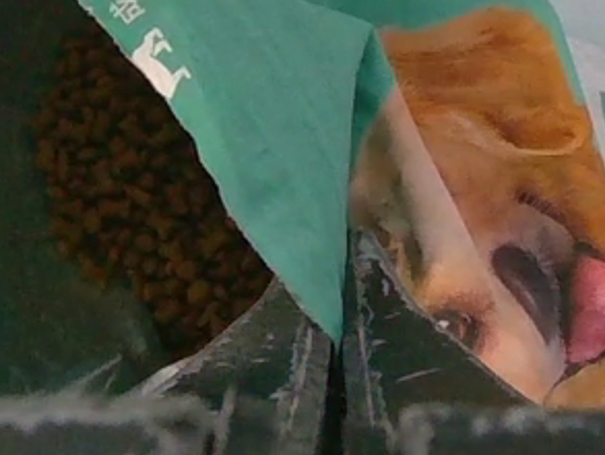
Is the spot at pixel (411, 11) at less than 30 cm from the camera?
yes
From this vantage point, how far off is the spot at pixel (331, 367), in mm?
91 mm
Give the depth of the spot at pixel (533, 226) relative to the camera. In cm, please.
16.4 cm
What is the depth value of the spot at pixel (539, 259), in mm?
164 mm
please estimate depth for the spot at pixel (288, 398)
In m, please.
0.081 m
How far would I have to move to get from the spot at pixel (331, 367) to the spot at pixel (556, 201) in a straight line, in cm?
9.1 cm
